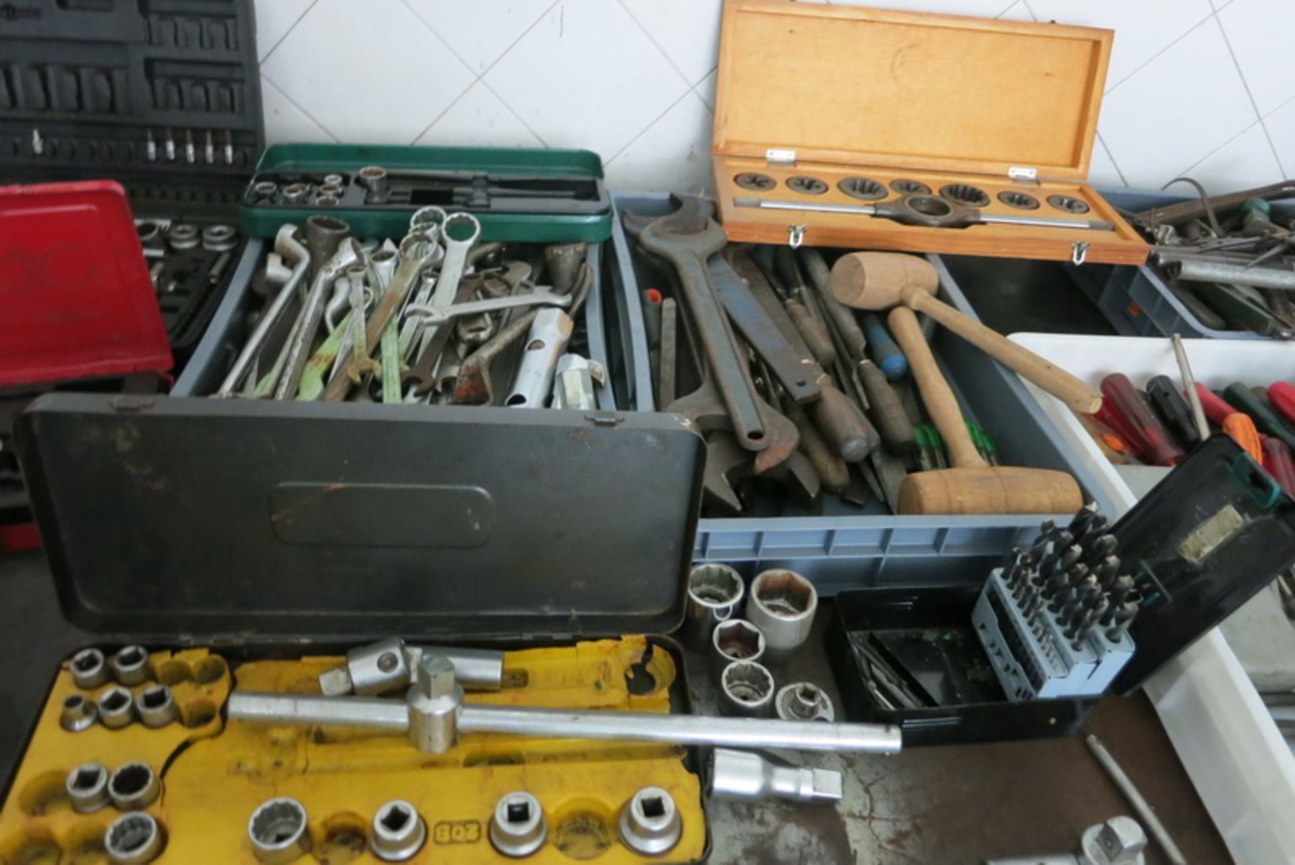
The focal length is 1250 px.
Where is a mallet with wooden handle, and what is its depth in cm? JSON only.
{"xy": [920, 297], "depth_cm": 107.8}
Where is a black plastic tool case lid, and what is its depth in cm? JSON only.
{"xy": [363, 518], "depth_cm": 76.6}
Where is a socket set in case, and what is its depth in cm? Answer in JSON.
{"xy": [432, 183], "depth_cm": 112.5}
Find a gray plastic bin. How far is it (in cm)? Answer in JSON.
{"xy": [850, 527], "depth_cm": 87.3}
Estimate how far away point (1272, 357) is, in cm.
111.2
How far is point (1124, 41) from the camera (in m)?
1.233
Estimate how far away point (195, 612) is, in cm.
79.8
